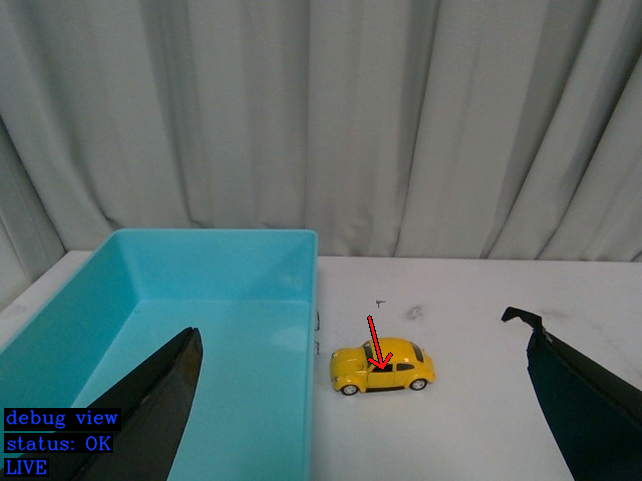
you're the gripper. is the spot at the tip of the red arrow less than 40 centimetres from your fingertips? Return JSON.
{"result": true}
